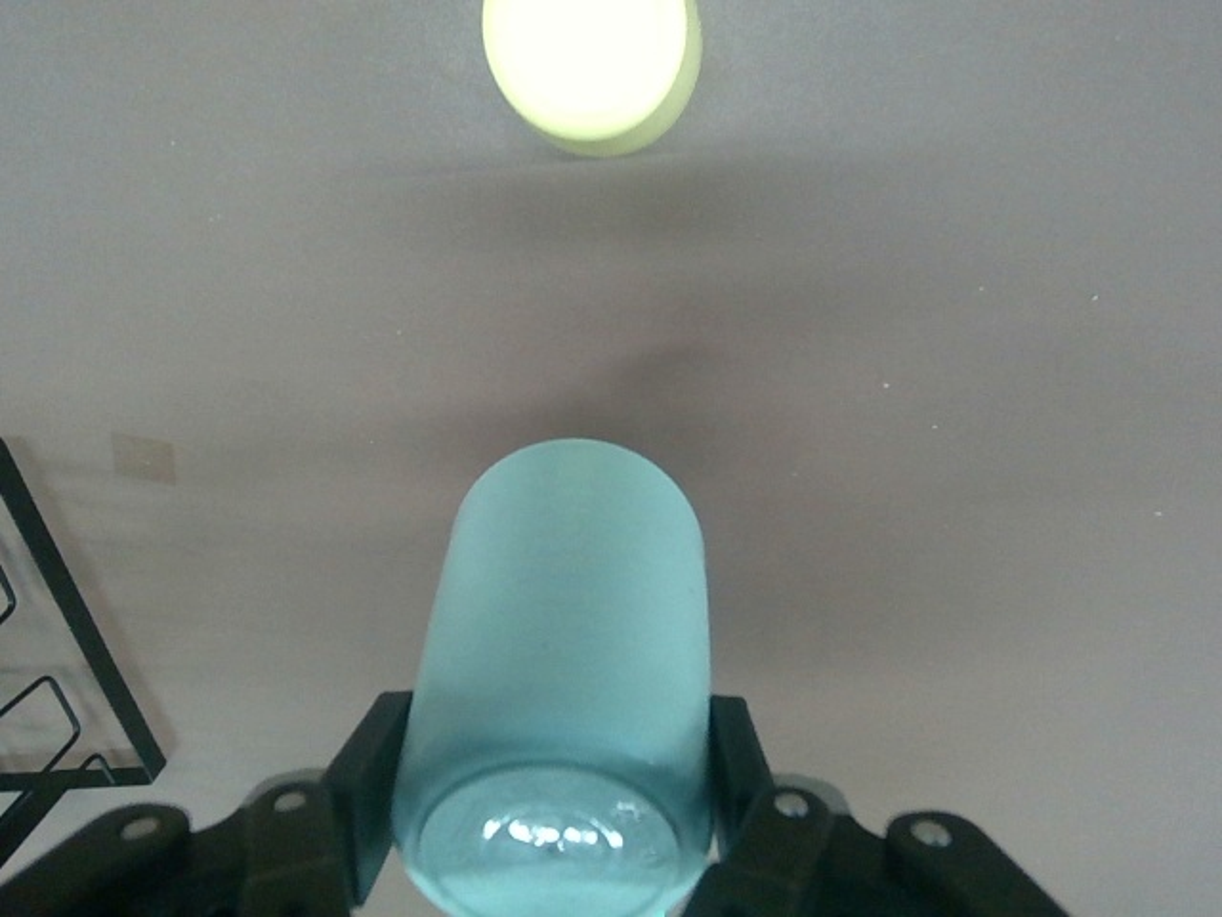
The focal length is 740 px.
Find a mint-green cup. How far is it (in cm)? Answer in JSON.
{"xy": [554, 788], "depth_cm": 11.7}
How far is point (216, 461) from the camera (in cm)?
35.7
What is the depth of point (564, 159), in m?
0.293
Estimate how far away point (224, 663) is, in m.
0.413
